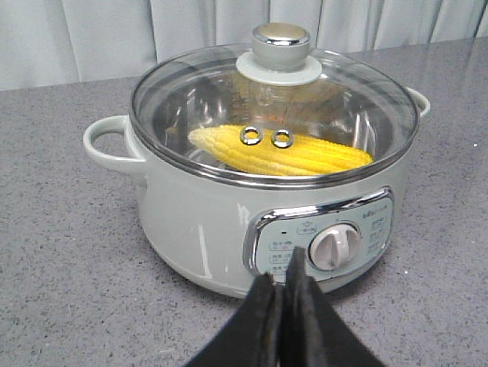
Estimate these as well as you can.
Check whether the knob seen at (336,245) measures more than 1 inch from side to side. Write 1 for yes and 0 for no.
1

whats closer to the camera the knob seen at (336,245) or the yellow corn
The knob sits closer.

What's the depth to the pot? I need it in inches.
It's roughly 13 inches from the lens.

